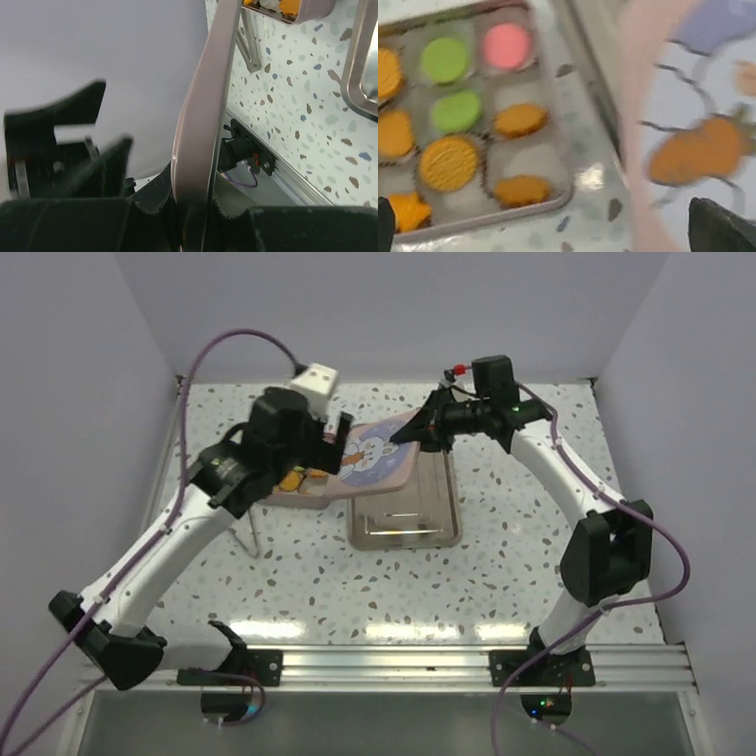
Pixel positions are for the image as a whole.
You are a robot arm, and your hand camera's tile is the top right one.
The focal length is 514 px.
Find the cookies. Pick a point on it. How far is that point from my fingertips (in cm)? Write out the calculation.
Where the fingertips would meet: pixel (538, 208), depth: about 14.8 cm
Cookies: pixel (449, 162), depth: about 42.7 cm
Forward = object depth - fingertip depth = 42.7 - 14.8 = 27.9 cm
Right of the fingertips: about -8.9 cm
Down from the fingertips: about 0.8 cm
Total distance = sqrt(forward^2 + right^2 + down^2) = sqrt(27.9^2 + (-8.9)^2 + 0.8^2) = 29.3 cm
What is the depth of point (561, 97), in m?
0.470
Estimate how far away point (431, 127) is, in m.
0.442
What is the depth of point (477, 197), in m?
0.444
